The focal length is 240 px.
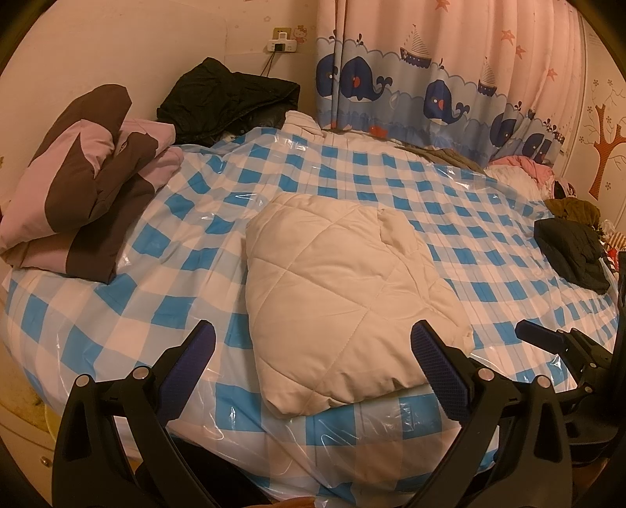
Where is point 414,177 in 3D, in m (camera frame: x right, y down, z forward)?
(0.365, -0.274, 0.760)

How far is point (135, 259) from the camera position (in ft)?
1.000

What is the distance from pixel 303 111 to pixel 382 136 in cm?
39.9

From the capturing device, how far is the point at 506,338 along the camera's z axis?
0.304 m

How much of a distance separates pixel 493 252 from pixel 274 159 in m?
0.680

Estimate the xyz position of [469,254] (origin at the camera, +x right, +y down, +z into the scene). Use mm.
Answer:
(389, -3, 496)

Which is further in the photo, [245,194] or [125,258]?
[245,194]

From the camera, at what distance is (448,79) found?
77.3 centimetres

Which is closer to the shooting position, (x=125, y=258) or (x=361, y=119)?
(x=125, y=258)

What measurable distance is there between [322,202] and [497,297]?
0.416 meters

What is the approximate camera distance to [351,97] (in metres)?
0.931

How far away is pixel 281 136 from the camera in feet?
2.369

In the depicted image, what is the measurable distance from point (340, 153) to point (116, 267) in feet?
2.450

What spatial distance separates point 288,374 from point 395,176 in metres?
0.744

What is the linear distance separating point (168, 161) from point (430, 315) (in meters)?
0.508

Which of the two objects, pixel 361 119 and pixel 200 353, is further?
pixel 361 119

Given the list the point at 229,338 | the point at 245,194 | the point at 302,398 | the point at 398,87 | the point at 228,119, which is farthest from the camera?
the point at 398,87

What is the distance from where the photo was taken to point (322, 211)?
328 mm

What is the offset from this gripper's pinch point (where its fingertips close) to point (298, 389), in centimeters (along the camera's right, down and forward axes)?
(-0.9, 7.9, 5.4)

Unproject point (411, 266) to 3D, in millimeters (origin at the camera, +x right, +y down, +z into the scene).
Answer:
(126, 13, 282)

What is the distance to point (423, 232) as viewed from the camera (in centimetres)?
55.3

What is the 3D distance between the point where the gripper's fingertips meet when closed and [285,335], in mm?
88

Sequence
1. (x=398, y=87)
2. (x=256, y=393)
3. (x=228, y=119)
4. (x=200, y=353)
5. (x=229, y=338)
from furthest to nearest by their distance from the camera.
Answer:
1. (x=398, y=87)
2. (x=228, y=119)
3. (x=229, y=338)
4. (x=256, y=393)
5. (x=200, y=353)

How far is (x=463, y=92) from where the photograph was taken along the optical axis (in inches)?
31.19

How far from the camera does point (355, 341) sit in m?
0.194

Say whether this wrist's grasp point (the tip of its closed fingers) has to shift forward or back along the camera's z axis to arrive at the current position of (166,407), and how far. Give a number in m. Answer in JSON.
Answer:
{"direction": "back", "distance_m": 0.071}

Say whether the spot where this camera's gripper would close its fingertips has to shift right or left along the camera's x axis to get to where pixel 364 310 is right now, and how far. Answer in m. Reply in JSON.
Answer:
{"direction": "right", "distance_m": 0.051}
